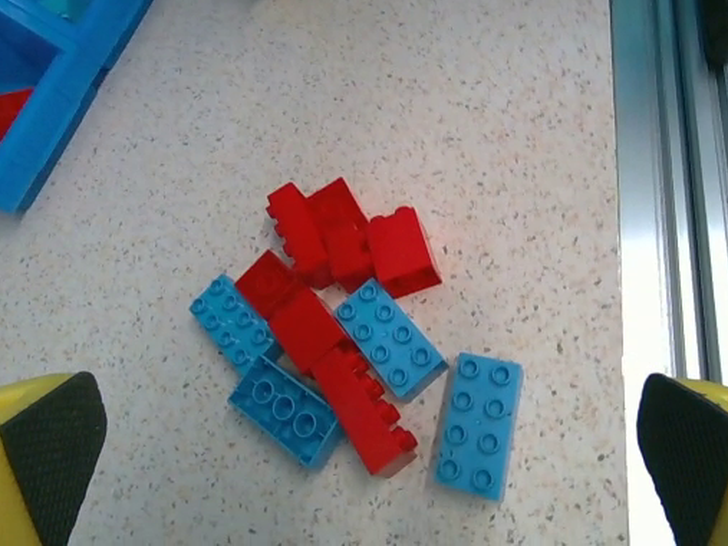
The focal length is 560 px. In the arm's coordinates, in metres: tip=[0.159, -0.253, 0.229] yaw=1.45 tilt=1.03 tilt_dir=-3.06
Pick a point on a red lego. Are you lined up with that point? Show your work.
Red lego: pixel (398, 244)
Going straight down, the gripper lands at: (505, 481)
Offset right in the picture ~ -0.046 m
Offset up in the picture ~ 0.120 m
Picture right, in the arm's axes = (cos(yaw), sin(yaw)) = (cos(1.45), sin(1.45)) = (0.121, 0.993)
Picture up, in the arm's axes = (-sin(yaw), cos(yaw)) = (-0.993, 0.121)
Move = offset right * picture right + offset up * picture up = -0.046 * (0.121, 0.993) + 0.120 * (-0.993, 0.121) = (-0.125, -0.031) m
Target = tip + move = (0.159, -0.253) + (-0.125, -0.031) = (0.034, -0.284) m
Distance to move = sqrt((-0.125)**2 + (-0.031)**2) = 0.129 m
Lined up (within 0.02 m)? 0.129 >= 0.02, so no
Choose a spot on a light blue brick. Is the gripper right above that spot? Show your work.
Light blue brick: pixel (408, 362)
Going straight down, the gripper lands at: (505, 481)
Offset right in the picture ~ -0.045 m
Offset up in the picture ~ 0.057 m
Picture right, in the arm's axes = (cos(yaw), sin(yaw)) = (cos(1.45), sin(1.45)) = (0.121, 0.993)
Picture up, in the arm's axes = (-sin(yaw), cos(yaw)) = (-0.993, 0.121)
Move = offset right * picture right + offset up * picture up = -0.045 * (0.121, 0.993) + 0.057 * (-0.993, 0.121) = (-0.062, -0.038) m
Target = tip + move = (0.159, -0.253) + (-0.062, -0.038) = (0.097, -0.291) m
Distance to move = sqrt((-0.062)**2 + (-0.038)**2) = 0.073 m
Lined up (within 0.02 m)? 0.073 >= 0.02, so no
